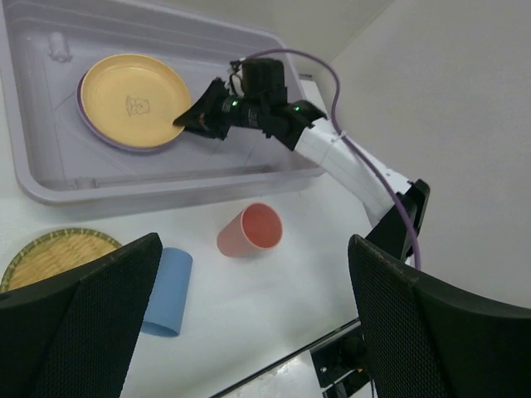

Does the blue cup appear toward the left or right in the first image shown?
left
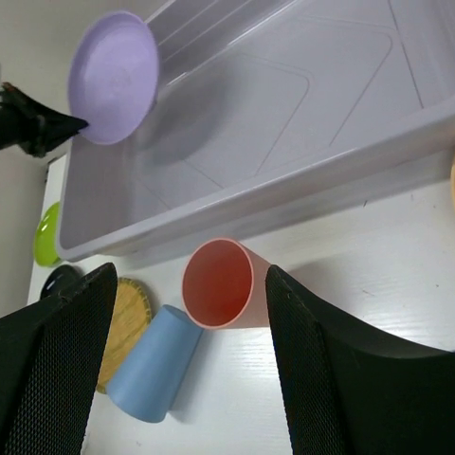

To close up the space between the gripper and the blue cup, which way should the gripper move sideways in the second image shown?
left
